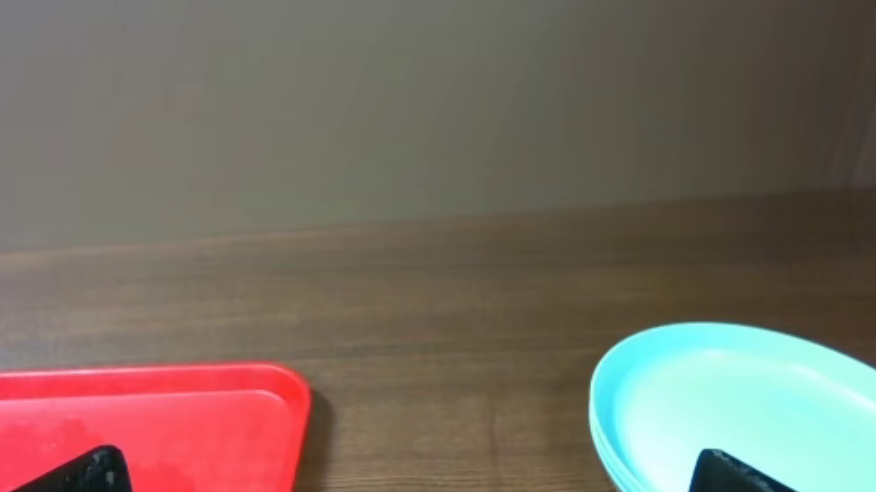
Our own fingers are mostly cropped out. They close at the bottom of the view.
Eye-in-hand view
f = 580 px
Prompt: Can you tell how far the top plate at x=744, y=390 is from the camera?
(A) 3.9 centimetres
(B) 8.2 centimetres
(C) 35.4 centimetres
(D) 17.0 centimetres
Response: (C)

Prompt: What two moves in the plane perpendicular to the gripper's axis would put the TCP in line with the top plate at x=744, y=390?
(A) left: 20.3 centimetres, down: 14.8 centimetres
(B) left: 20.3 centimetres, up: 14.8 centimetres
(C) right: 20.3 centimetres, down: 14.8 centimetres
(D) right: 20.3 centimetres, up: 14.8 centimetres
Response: (C)

